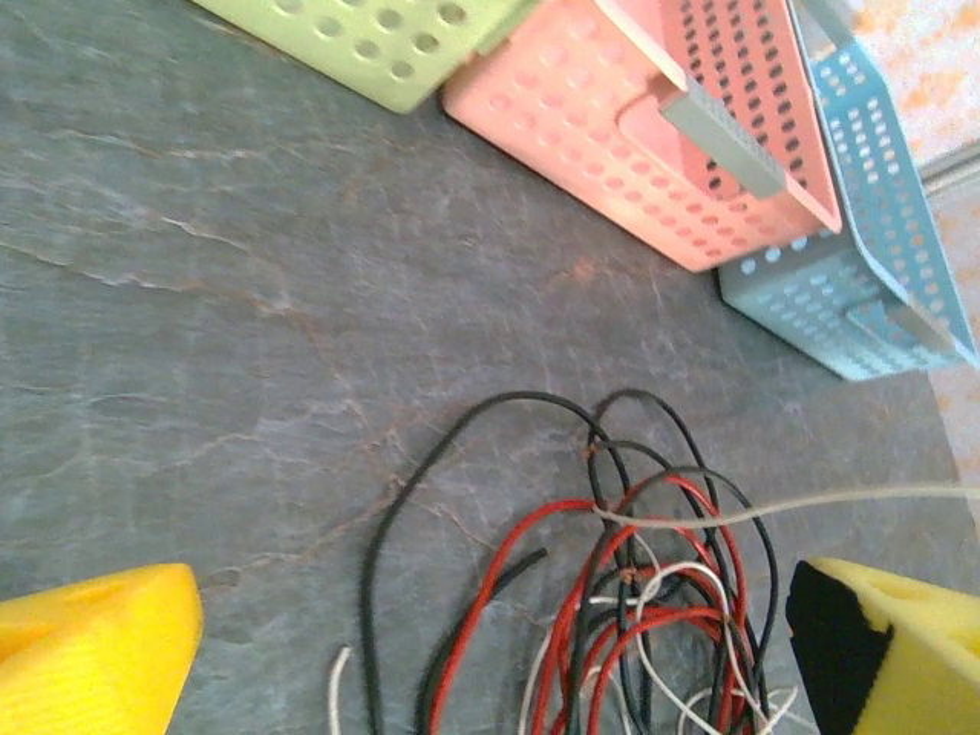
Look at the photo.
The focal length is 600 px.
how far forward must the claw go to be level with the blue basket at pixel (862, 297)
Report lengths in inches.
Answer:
10.5in
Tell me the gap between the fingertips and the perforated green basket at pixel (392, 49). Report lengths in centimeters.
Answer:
19.2cm
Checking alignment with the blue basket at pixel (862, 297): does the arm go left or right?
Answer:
right
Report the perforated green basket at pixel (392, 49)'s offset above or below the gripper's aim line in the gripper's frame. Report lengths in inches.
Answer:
up: 3.2in
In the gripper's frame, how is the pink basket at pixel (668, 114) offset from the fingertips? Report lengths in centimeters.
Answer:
right: 6.8cm; up: 6.0cm; forward: 18.3cm
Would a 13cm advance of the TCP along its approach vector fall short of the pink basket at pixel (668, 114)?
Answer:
yes
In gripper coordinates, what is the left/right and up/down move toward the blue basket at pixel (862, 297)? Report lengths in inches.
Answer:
right: 8.5in; down: 1.7in
